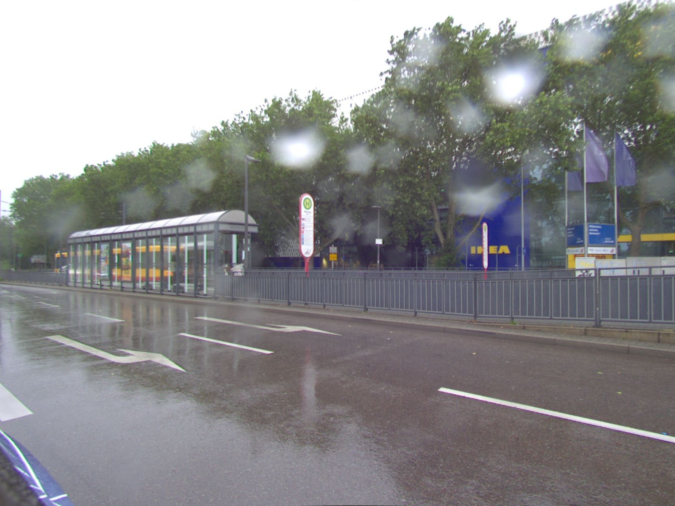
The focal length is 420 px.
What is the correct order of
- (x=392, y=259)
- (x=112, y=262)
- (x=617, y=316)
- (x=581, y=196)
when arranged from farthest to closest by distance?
(x=392, y=259) → (x=581, y=196) → (x=112, y=262) → (x=617, y=316)

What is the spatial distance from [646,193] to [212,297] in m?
33.0

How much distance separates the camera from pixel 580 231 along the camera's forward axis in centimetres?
2893

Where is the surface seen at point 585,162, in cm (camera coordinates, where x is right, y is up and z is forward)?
(2035, 718, 3352)

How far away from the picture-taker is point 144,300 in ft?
56.0

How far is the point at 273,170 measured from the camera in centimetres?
4119

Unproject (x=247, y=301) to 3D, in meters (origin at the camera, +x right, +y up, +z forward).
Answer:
(-2.88, -1.52, 13.69)

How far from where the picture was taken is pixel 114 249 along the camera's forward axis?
68.8ft

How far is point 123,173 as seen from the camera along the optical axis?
6311cm

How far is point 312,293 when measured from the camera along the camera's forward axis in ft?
37.5

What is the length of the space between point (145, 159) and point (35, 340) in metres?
58.2

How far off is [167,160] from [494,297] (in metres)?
58.5

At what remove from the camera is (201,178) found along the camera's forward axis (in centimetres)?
4155

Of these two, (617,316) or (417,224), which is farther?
(417,224)

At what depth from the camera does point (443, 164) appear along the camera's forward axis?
2937cm

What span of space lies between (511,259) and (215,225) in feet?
164

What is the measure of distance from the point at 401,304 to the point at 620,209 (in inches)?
1210

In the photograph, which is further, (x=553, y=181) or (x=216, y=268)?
(x=553, y=181)

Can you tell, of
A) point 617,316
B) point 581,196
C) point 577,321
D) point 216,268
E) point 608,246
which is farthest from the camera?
point 581,196

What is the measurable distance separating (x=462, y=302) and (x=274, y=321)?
4.57m

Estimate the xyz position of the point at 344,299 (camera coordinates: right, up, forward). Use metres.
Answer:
(0.20, -1.14, 10.56)

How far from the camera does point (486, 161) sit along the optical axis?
2652cm

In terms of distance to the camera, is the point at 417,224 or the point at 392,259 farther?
the point at 392,259
